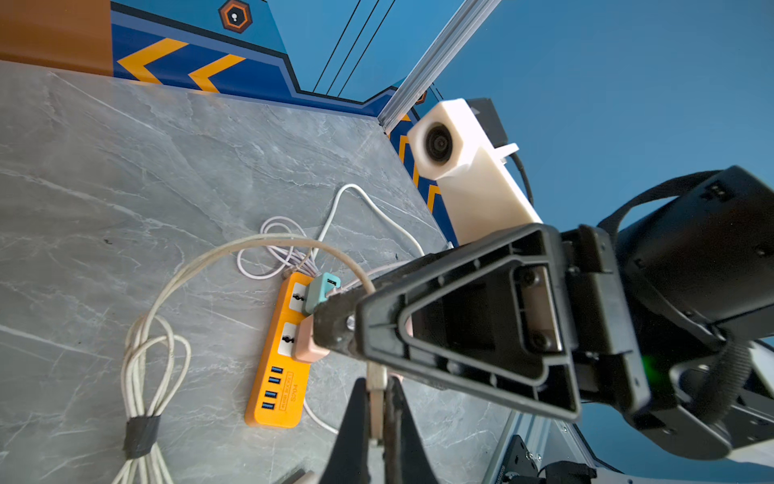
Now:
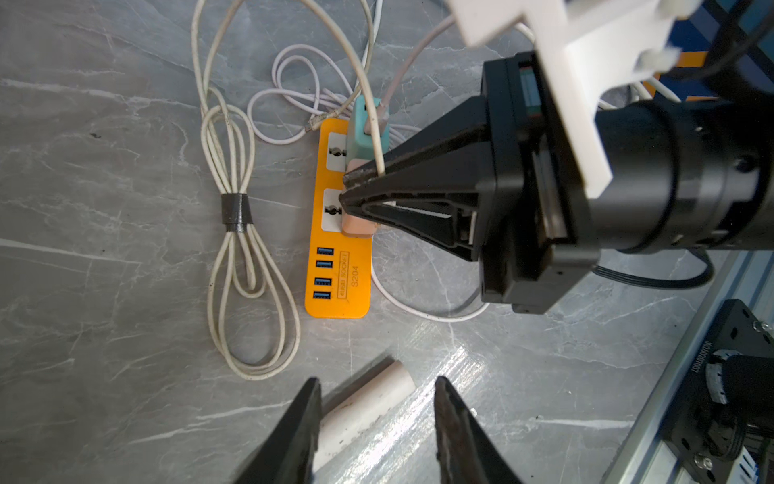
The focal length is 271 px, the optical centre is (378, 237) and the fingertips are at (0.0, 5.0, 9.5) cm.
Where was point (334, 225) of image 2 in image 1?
[287, 351]
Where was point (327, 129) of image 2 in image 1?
[294, 280]
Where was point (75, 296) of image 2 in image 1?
[34, 384]
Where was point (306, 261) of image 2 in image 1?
[257, 376]
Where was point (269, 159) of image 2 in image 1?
[243, 288]
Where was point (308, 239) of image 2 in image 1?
[264, 358]
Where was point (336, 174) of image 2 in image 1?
[295, 313]
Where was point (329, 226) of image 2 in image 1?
[283, 350]
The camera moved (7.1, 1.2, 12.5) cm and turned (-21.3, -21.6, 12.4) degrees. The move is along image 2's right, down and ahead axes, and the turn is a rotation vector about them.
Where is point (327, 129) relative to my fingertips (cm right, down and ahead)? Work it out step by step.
In image 1: (294, 280)
Lens distortion: small
Without the rotation = (294, 280) rotated by (21.3, 21.6, -12.4) degrees = (399, 183)
Shift in x = 399 − 327 = 72 px
Pixels from centre = 399 − 378 = 21 px
Depth = (focal length × move right − pixels from centre × move ahead) / shift = (271 × 7.1 − 21 × 12.5) / 72 = (1924.1 − 262.5) / 72 = 1661.6 / 72 = 23.1 cm
Right of the camera ≈ -4.3 cm
Down from the camera ≈ -8.6 cm
From the fingertips = (right, down, depth) − fingertips = (-4.3, -8.6, 23.1) − (0.0, 5.0, 9.5) = (-4.3, -13.6, 13.6) cm
Between the fingers? no
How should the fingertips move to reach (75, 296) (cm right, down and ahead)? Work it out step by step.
In image 1: (34, 384)
Lens distortion: small
Without the rotation = (34, 384) rotated by (21.3, 21.6, -12.4) degrees = (257, 286)
Shift in x = 257 − 75 = 182 px
Pixels from centre = 257 − 378 = -121 px
Depth = (focal length × move right − pixels from centre × move ahead) / shift = (271 × 7.1 − (-121) × 12.5) / 182 = (1924.1 − (-1512.5)) / 182 = 3436.6 / 182 = 18.9 cm
Right of the camera ≈ -21.1 cm
Down from the camera ≈ 3.8 cm
From the fingertips = (right, down, depth) − fingertips = (-21.1, 3.8, 18.9) − (0.0, 5.0, 9.5) = (-21.1, -1.2, 9.4) cm
Between the fingers? no
